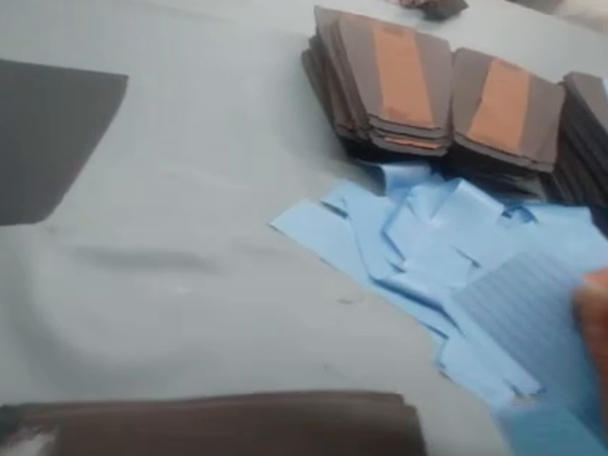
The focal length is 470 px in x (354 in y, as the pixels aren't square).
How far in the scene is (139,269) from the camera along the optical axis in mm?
318

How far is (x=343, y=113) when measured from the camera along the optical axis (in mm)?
421

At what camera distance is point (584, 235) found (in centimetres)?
40.8

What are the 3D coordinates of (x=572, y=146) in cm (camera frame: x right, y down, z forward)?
(29.2, -11.9, 49.0)

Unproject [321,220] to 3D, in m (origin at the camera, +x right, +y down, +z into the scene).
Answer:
(0.014, -0.010, 0.381)

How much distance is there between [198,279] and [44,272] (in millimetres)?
93

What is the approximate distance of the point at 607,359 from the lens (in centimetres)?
17.5

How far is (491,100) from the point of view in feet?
1.445

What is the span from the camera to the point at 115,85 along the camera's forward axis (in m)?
0.417

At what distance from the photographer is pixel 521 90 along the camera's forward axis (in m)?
0.472

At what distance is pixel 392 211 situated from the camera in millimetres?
406

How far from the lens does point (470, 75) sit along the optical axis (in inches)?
18.43

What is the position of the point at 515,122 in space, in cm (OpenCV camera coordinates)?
(20.1, -13.3, 42.5)
